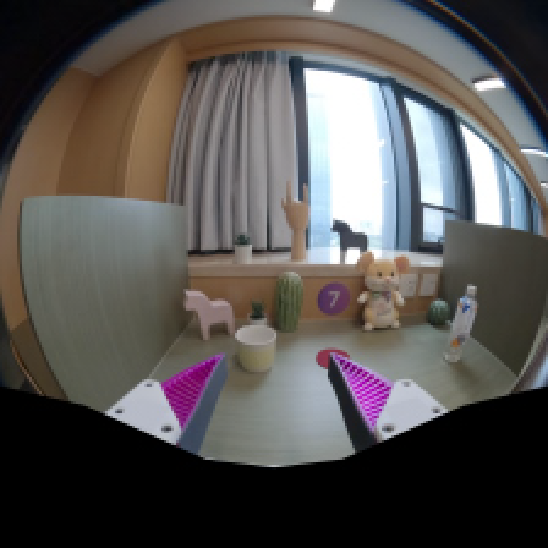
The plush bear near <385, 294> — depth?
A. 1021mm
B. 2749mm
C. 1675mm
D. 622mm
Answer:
D
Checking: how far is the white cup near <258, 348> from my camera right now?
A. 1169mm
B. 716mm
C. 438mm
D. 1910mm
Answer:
C
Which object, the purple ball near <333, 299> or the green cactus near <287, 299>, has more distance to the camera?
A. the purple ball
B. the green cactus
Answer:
A
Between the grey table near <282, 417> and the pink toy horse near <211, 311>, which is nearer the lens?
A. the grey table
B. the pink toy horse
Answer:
A
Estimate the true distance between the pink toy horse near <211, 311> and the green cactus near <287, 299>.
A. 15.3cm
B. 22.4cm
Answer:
B
